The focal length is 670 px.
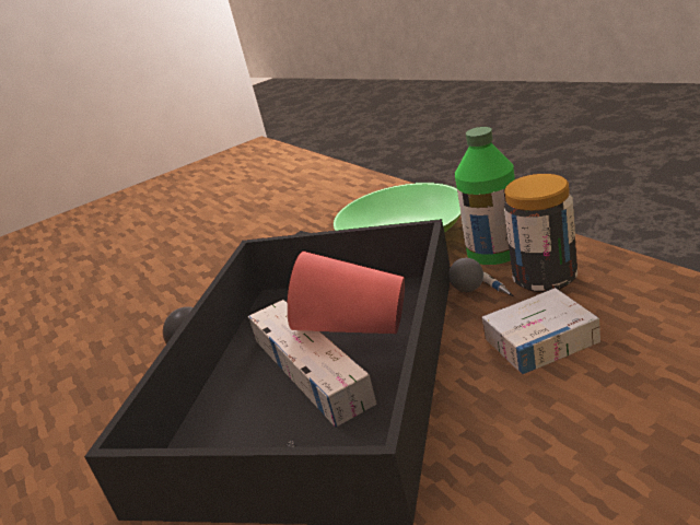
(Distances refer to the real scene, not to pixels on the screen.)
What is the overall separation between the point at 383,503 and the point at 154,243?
0.753m

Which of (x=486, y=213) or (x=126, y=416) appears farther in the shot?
(x=486, y=213)

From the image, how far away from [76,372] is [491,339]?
0.498 m

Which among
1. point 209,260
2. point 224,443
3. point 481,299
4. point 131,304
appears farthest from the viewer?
point 209,260

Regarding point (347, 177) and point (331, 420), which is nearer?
point (331, 420)

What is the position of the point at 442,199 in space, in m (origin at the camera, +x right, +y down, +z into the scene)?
(0.134, -0.091, 0.977)

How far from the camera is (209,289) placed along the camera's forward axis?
0.766 meters

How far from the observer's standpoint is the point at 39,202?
136.6cm

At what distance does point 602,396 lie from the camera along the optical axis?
1.923 ft

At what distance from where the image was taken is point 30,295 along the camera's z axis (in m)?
1.051

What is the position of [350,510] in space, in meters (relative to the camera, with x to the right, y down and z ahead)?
(0.000, 0.189, 0.513)

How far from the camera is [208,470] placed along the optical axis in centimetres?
52.5

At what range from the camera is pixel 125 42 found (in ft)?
4.480

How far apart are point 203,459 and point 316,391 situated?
139mm

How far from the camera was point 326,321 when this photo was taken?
26.39 inches

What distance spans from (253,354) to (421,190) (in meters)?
0.389

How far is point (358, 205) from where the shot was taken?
3.285ft
